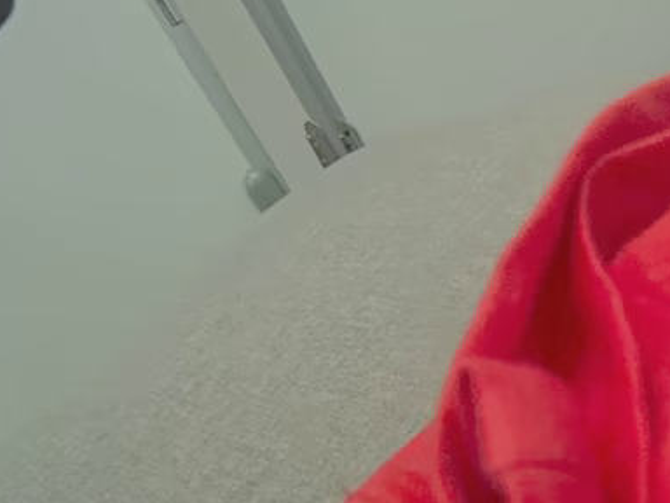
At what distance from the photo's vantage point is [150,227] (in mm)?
1083

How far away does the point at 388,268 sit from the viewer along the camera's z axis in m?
0.41

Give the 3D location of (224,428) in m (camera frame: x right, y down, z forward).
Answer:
(-0.044, 0.072, 0.356)

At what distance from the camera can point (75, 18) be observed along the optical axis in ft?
3.39

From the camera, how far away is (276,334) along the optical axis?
0.41 m

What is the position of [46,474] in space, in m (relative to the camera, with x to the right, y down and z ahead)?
(-0.129, 0.103, 0.413)

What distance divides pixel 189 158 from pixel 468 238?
0.77 meters

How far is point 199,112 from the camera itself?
3.677ft

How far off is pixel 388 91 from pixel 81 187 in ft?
1.22

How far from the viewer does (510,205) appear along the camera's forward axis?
397mm

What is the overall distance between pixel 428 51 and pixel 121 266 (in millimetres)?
430

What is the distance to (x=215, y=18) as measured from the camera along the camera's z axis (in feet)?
3.76

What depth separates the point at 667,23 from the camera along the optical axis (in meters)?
0.75

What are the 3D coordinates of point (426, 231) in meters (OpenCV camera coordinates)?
(0.045, -0.009, 0.423)

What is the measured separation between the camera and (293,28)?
1.15 metres
